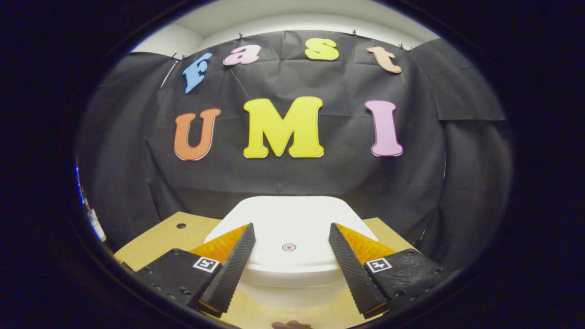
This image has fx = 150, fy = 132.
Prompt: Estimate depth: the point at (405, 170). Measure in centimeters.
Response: Approximately 57.2 centimeters.

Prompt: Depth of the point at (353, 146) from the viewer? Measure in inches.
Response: About 22.8 inches.

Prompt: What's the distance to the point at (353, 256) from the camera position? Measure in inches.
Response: It's roughly 3.2 inches from the lens.

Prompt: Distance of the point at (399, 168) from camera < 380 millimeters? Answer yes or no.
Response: no

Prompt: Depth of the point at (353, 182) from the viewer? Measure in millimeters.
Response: Depth: 600 millimeters.

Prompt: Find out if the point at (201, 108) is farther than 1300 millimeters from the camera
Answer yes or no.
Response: no

